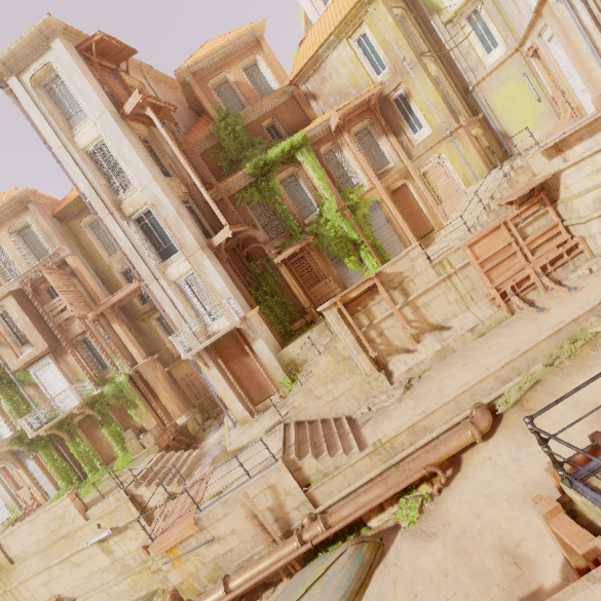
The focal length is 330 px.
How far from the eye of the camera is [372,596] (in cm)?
856

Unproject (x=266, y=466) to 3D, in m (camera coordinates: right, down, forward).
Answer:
(-1.15, 5.63, 11.00)

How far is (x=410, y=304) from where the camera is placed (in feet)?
45.8

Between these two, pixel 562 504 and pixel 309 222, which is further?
pixel 309 222

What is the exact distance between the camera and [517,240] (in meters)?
14.0

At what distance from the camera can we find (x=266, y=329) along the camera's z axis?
54.4 feet

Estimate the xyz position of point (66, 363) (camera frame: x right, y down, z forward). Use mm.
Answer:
(-14556, 3909, 20068)

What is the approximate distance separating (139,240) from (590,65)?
19697 millimetres

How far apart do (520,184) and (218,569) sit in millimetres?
18543

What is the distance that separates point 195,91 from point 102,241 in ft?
37.1

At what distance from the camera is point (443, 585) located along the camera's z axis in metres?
7.69

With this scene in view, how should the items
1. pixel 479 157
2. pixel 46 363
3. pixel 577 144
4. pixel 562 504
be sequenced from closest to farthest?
pixel 562 504
pixel 577 144
pixel 479 157
pixel 46 363

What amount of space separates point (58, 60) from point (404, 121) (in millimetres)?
17744

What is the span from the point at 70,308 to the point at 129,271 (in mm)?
4610

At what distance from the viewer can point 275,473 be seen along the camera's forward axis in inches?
425

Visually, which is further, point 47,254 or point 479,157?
point 47,254

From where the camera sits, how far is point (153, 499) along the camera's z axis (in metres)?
14.5

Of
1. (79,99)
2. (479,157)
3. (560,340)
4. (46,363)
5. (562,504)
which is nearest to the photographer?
(562,504)

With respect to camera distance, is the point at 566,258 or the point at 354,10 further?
the point at 354,10

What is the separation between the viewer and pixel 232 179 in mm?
17746

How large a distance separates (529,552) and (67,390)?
23320mm

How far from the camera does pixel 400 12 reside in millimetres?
18721

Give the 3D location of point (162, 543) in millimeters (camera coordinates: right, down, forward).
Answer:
(-4569, 8086, 10694)
